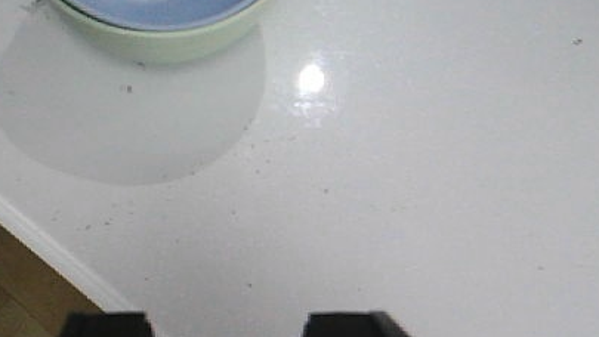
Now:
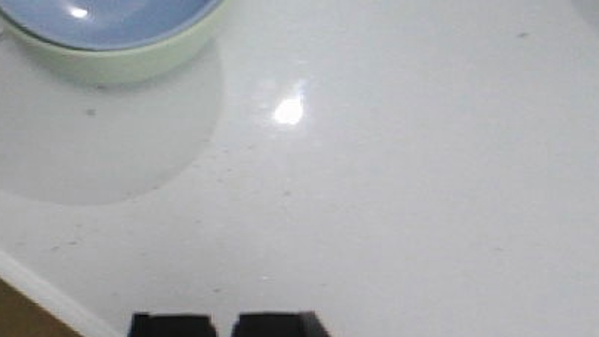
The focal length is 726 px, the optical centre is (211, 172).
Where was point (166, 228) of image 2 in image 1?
[197, 215]
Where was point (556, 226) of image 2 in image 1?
[592, 242]
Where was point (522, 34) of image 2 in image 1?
[575, 38]
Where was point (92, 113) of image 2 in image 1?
[129, 90]
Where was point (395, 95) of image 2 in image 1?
[439, 93]
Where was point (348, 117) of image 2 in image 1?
[389, 113]
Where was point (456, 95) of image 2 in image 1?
[501, 98]
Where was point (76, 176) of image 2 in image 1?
[110, 155]
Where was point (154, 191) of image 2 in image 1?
[187, 176]
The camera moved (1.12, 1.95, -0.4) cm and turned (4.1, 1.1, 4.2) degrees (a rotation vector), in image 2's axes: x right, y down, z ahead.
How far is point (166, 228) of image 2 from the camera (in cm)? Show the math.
Match in image 1: (197, 215)
Lens distortion: small
Corrected for the turn = (197, 215) rotated by (-4.1, -1.1, -4.2) degrees = (188, 269)
Parallax in y = 269 − 228 = 41 px
Pixels from centre = 269 − 172 = 97 px
Depth = (focal length × move down − pixels from centre × move ahead) / parallax = (726 × 1.95 − 97 × (-0.4)) / 41 = (1415.7 − (-38.8)) / 41 = 1454.5 / 41 = 35.5 cm
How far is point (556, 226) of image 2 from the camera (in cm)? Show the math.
Match in image 1: (592, 242)
Lens distortion: small
Corrected for the turn = (592, 242) rotated by (-4.1, -1.1, -4.2) degrees = (583, 266)
Parallax in y = 266 − 226 = 40 px
Pixels from centre = 266 − 172 = 94 px
Depth = (focal length × move down − pixels from centre × move ahead) / parallax = (726 × 1.95 − 94 × (-0.4)) / 40 = (1415.7 − (-37.6)) / 40 = 1453.3 / 40 = 36.3 cm
